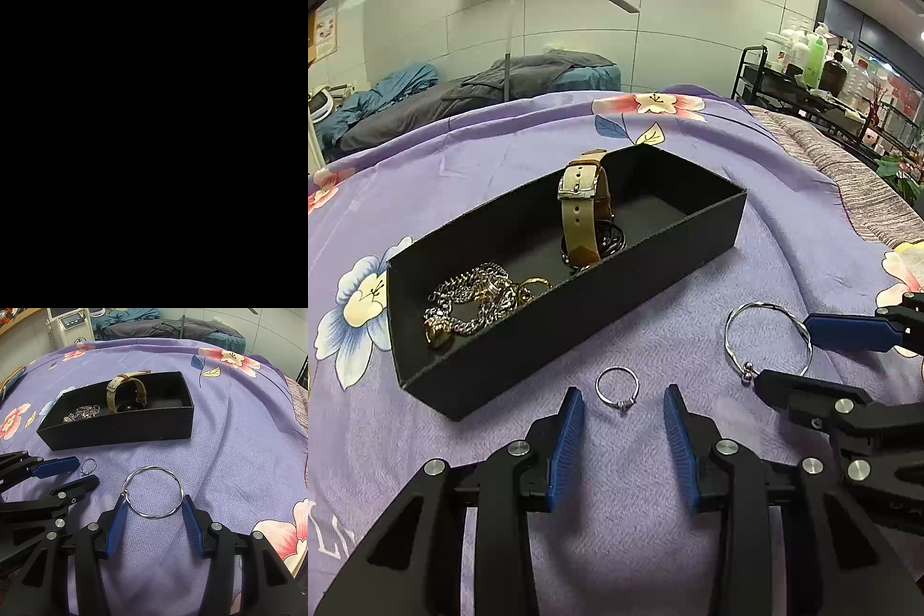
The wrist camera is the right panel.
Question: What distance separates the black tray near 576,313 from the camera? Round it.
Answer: The camera is 12 centimeters from the black tray near 576,313.

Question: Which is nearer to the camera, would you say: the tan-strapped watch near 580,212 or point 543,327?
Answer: Point 543,327, by the look of it.

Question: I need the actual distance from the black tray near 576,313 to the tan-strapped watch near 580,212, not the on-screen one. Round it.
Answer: Approximately 5 centimeters.

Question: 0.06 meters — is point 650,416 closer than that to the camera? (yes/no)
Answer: no

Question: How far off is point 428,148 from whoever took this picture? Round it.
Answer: Somewhere near 31 centimeters.

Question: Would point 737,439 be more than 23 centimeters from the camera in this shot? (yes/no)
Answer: no

